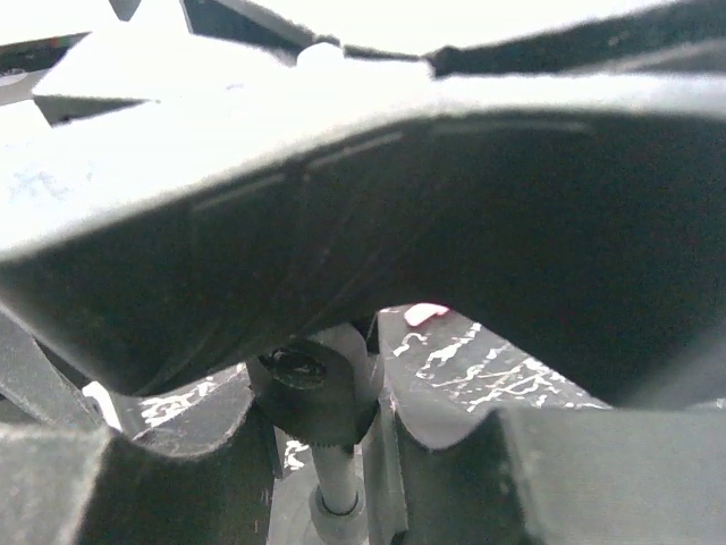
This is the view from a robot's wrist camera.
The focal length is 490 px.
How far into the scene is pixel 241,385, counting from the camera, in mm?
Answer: 97
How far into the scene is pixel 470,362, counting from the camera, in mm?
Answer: 587
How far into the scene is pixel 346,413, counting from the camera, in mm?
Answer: 93
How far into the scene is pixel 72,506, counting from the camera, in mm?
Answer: 29
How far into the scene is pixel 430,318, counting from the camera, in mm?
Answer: 626
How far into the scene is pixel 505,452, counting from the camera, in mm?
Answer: 37
